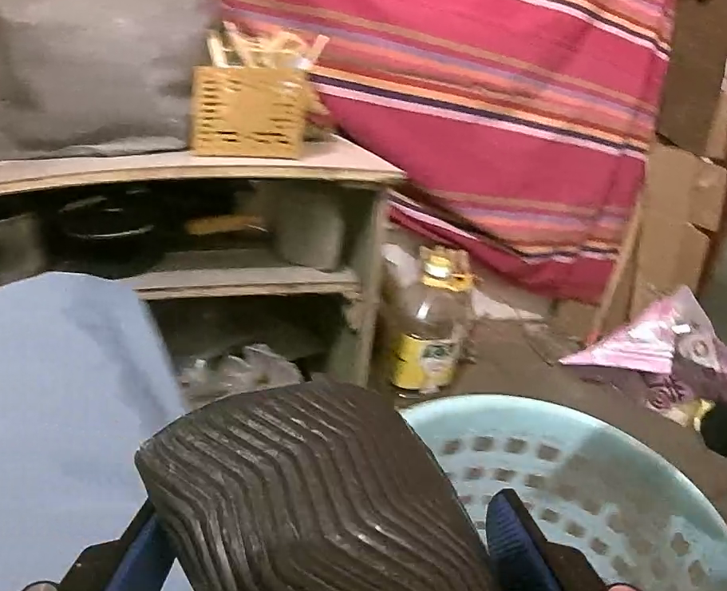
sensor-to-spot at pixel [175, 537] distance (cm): 8.6
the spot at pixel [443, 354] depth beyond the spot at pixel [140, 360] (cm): 71.4
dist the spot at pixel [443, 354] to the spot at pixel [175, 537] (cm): 99.8
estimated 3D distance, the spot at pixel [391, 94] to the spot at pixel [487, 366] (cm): 74.8
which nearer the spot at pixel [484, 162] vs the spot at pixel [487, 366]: spot at pixel [484, 162]
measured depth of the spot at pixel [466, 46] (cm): 98.9
